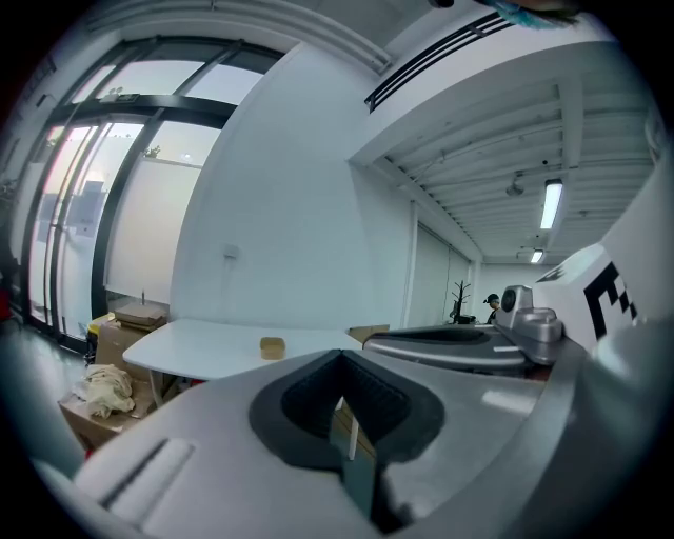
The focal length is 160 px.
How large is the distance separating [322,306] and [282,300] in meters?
0.341

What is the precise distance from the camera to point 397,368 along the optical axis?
0.071 m

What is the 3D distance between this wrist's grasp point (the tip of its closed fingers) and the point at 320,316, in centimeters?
124.4

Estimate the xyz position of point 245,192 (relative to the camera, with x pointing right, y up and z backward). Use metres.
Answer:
(-0.667, 0.565, -0.964)

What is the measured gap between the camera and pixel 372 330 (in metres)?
1.589

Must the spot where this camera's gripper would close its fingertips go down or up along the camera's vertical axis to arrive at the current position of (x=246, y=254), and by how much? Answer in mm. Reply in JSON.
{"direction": "up", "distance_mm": 171}

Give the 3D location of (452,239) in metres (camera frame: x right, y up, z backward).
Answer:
(2.323, 0.657, -2.834)

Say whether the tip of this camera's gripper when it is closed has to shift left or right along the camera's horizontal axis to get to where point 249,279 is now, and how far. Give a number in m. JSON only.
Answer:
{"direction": "left", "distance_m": 0.634}

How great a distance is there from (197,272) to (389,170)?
2.018 metres

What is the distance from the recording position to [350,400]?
0.089 metres

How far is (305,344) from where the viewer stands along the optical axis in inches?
33.62

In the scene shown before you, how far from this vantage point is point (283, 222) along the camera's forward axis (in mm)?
1123

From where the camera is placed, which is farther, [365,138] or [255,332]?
[365,138]

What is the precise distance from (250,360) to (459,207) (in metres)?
3.170

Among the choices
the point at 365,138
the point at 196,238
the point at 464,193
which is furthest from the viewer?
the point at 464,193

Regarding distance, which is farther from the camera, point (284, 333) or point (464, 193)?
point (464, 193)

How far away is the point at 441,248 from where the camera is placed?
2.791 metres

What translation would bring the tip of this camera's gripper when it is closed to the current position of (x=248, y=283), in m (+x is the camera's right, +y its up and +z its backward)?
(-0.641, -0.033, -0.896)

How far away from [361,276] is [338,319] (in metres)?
0.466

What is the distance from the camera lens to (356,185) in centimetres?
147.0

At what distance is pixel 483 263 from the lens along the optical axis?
3.672m

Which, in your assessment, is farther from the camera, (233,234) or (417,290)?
(417,290)

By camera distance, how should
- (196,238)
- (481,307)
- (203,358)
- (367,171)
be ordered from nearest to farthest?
(203,358) < (196,238) < (367,171) < (481,307)

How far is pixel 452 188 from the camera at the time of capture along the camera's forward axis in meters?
1.768

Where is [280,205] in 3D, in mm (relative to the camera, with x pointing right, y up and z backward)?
(-444, 495, -1103)

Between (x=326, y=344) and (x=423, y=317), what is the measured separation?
7.323 ft

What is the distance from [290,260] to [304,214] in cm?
39.1
